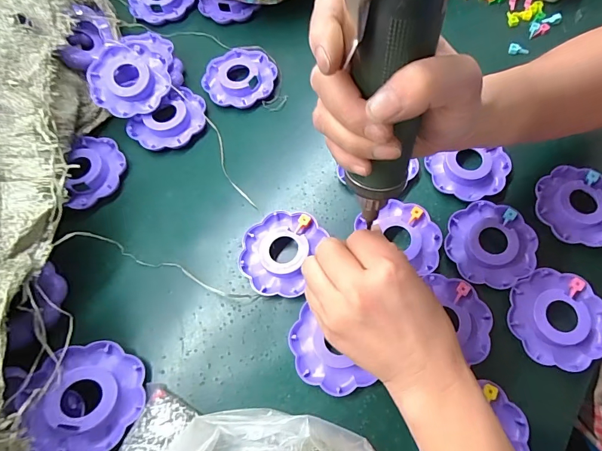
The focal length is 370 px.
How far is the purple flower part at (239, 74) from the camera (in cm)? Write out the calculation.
Edges: (202, 78), (277, 78)
True span ~ 9.0 cm
Apparent span = 277 - 202 = 75 px
Depth = focal length * true span / apparent span = 370 * 9.0 / 75 = 44.4 cm
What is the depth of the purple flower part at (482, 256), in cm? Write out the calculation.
Edges: (444, 245), (538, 245)
True span ~ 9.0 cm
Apparent span = 538 - 444 = 94 px
Depth = focal length * true span / apparent span = 370 * 9.0 / 94 = 35.4 cm
